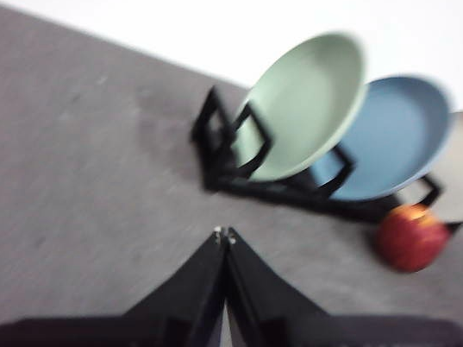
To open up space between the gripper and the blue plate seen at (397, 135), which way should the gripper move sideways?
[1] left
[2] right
[1] left
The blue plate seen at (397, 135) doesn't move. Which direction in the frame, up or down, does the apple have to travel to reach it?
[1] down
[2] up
[2] up
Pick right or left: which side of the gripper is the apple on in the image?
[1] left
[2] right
[2] right
